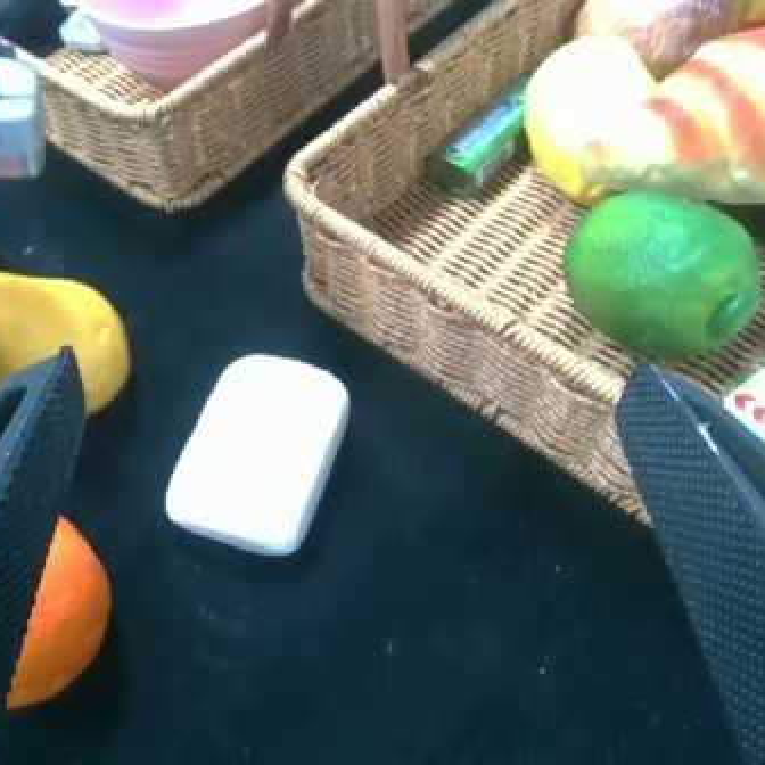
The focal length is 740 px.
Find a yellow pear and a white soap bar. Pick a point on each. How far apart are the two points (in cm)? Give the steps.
Yellow pear: at (19, 317), depth ≈ 30.9 cm
White soap bar: at (258, 456), depth ≈ 31.3 cm
Offset across the image ≈ 11.6 cm
Depth offset = 31.3 - 30.9 = 0.4 cm
Total distance = √(offset across the image² + depth offset²) = √(11.6² + 0.4²) = 11.6 cm
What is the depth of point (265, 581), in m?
0.30
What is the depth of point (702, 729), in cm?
25.6
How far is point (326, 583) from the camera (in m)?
0.30
